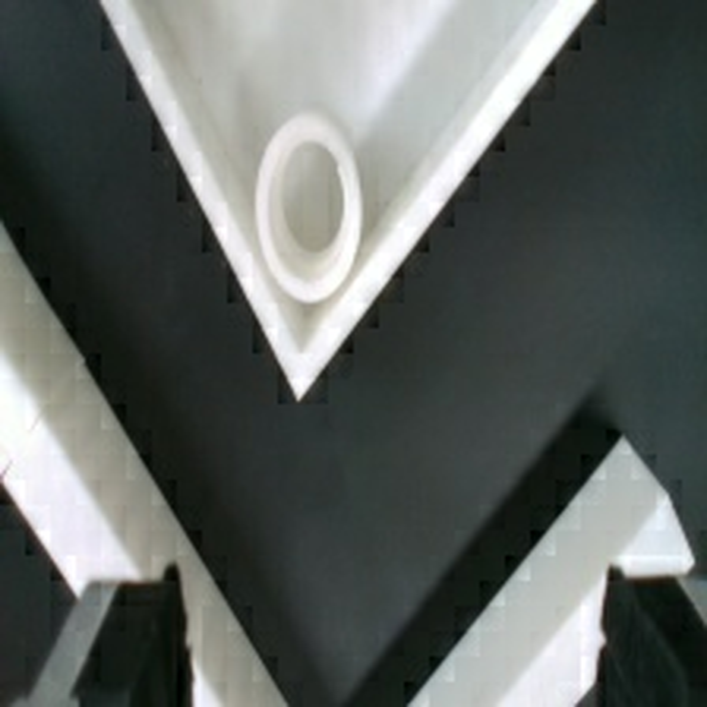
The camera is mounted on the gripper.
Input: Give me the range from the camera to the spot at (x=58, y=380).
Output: roughly 17.3 centimetres
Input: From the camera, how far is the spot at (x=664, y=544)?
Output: roughly 17.8 centimetres
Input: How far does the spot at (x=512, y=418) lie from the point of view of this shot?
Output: roughly 19.8 centimetres
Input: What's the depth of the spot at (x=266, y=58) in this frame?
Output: roughly 16.9 centimetres
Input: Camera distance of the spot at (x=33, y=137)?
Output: roughly 17.4 centimetres
